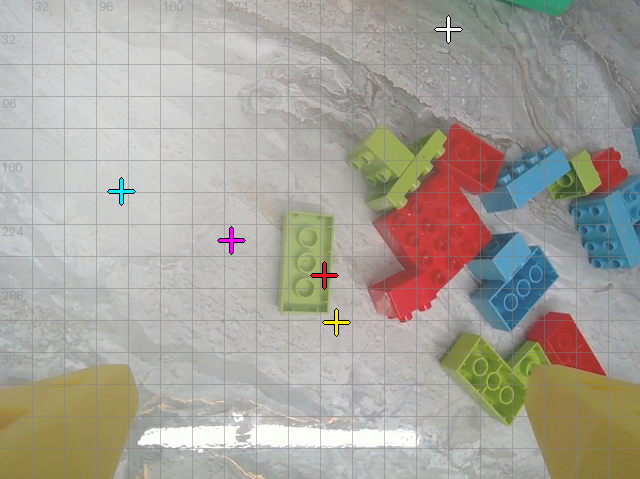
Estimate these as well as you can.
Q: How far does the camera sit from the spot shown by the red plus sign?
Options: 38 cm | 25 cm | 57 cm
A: 25 cm
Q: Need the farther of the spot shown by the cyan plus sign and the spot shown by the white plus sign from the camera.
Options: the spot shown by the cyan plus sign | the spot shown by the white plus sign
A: the spot shown by the white plus sign
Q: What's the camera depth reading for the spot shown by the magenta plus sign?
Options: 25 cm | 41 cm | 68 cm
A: 25 cm
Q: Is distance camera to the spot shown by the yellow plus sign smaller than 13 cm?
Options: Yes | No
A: No
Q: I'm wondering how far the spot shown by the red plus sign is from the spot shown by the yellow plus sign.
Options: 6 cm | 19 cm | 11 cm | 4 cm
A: 4 cm
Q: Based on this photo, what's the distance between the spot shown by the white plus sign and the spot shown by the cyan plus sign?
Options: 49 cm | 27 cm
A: 27 cm
